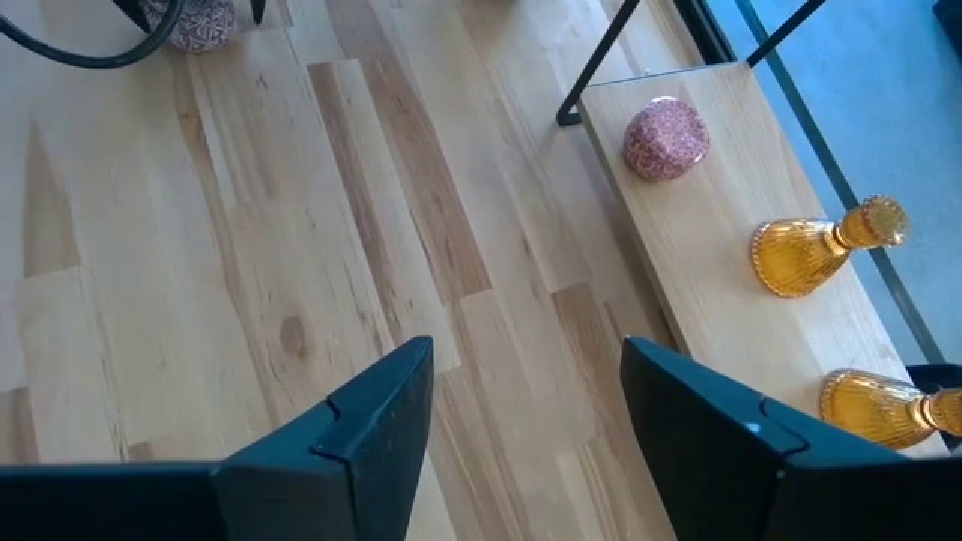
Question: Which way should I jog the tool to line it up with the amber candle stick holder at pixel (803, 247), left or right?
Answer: right

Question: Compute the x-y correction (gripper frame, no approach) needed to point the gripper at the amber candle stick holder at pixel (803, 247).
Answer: right 0.241 meters; down 0.062 meters

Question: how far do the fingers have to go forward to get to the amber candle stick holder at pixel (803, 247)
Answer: 0.274 meters

